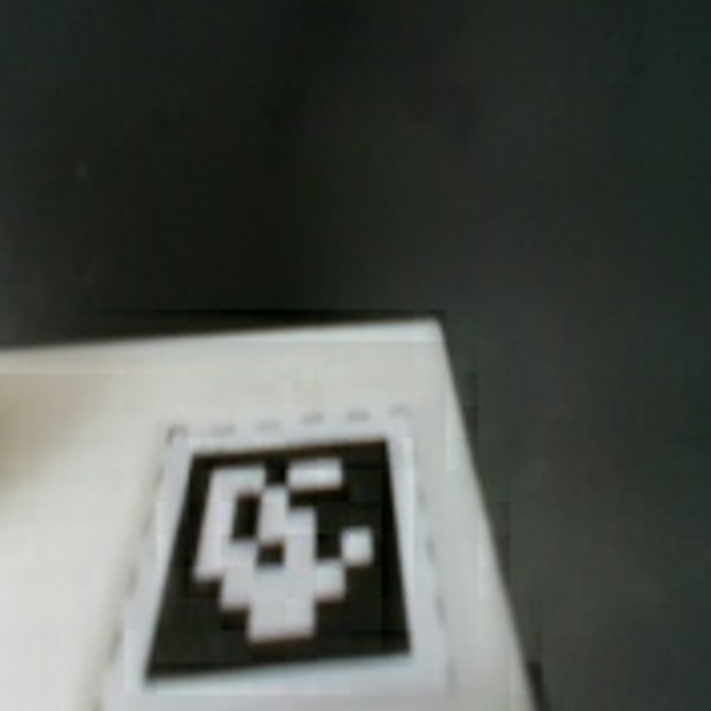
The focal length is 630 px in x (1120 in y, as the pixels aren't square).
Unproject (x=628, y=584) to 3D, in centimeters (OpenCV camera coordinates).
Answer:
(6.6, 3.1, 15.4)

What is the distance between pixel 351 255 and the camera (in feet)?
0.43

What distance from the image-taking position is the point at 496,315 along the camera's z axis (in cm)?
13.7

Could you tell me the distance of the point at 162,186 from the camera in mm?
128

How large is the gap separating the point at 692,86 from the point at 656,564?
0.06m

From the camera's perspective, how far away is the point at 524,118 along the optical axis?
0.13 meters

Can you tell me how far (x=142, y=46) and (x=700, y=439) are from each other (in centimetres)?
13.0

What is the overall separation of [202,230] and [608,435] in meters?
0.09

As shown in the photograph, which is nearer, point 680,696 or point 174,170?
point 174,170

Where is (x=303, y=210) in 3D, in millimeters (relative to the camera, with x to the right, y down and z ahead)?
(-11, -17, 130)

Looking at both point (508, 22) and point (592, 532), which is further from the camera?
point (592, 532)

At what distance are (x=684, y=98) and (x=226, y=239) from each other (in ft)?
0.31

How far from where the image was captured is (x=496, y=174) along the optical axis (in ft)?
0.43

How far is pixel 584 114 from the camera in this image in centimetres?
12.9

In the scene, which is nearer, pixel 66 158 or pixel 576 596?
pixel 66 158

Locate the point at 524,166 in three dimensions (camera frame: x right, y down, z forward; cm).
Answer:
(3.5, -2.2, 13.0)

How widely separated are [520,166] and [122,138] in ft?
0.26

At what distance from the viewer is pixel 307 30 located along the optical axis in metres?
0.12

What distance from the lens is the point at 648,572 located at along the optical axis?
0.503ft

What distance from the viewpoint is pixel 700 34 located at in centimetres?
12.7

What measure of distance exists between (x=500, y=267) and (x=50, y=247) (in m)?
0.09
